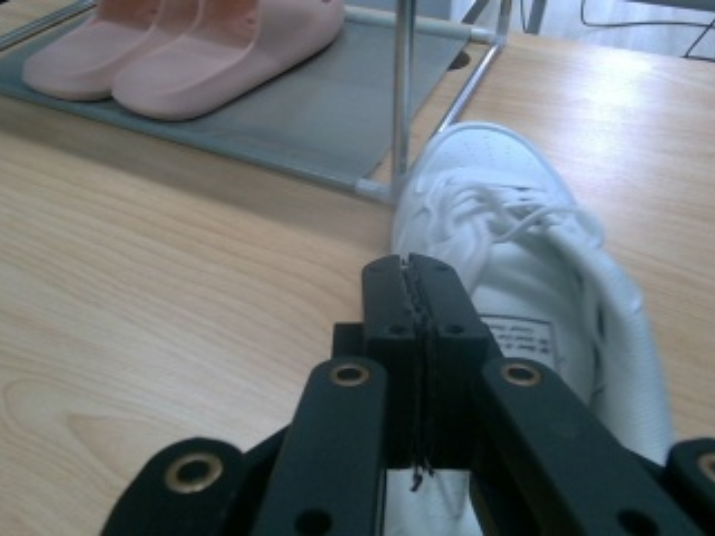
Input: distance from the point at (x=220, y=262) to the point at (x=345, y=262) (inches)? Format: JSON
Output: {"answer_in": 3.0}
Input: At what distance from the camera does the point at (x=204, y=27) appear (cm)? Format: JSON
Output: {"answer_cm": 44.1}
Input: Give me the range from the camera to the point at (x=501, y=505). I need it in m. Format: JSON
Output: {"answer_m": 0.067}
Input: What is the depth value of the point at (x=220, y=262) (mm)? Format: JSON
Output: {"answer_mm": 295}
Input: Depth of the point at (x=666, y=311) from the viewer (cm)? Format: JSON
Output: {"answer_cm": 25.8}
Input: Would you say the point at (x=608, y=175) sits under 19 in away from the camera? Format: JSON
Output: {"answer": true}
